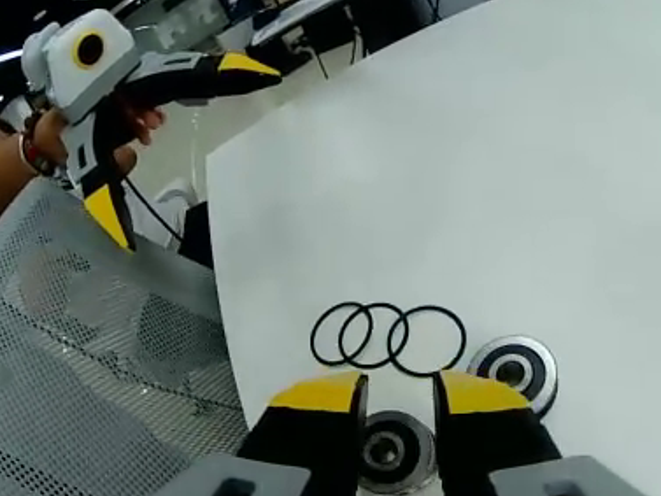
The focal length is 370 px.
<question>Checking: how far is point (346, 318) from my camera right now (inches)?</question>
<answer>~9.2 inches</answer>
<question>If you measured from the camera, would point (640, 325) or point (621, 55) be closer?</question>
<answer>point (640, 325)</answer>
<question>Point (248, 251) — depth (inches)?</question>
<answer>~13.0 inches</answer>
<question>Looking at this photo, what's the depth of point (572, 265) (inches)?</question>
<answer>~6.9 inches</answer>
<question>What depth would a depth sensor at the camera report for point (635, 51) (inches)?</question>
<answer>~10.2 inches</answer>
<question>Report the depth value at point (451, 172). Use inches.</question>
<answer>~10.8 inches</answer>
